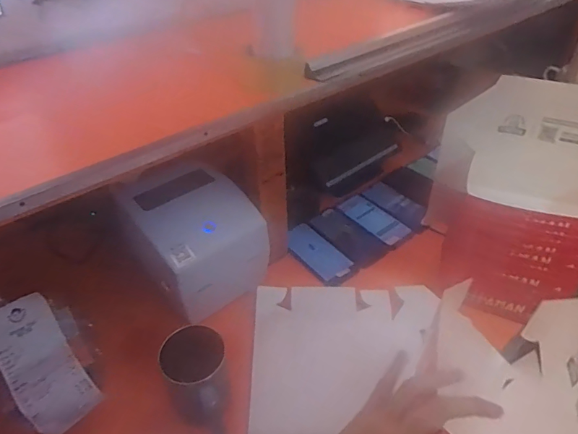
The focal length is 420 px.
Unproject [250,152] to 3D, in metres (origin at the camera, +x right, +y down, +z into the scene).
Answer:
(-0.058, -0.096, 0.633)

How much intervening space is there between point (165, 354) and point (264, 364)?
0.570ft

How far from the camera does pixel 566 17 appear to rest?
124.9cm

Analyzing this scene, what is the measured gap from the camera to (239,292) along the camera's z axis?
70.5 cm

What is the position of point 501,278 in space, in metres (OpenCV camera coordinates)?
(0.324, 0.093, 0.649)

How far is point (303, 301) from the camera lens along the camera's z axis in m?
0.719

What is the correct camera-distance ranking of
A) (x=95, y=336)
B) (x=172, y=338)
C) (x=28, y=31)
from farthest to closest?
(x=28, y=31)
(x=95, y=336)
(x=172, y=338)

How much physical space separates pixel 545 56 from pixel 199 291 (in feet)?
4.189

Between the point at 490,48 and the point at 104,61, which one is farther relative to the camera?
the point at 490,48

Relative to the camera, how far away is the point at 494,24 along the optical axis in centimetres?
90.9

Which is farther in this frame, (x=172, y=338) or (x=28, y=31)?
(x=28, y=31)

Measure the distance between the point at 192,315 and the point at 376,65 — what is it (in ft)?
1.684

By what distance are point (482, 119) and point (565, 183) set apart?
0.154 m

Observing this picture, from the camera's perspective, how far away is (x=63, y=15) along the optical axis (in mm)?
800

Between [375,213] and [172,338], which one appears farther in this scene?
[375,213]

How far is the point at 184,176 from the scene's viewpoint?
2.305 ft

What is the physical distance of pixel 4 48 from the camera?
84.4 centimetres

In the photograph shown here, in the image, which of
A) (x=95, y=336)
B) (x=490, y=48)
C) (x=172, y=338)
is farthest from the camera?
(x=490, y=48)

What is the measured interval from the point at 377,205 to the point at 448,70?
0.633 metres

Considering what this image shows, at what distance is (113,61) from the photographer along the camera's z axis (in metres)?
0.914

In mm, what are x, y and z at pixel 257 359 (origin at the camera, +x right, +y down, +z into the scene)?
(-49, 220, 658)

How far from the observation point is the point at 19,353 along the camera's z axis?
1.823ft

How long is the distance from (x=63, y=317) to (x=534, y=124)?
2.423 ft
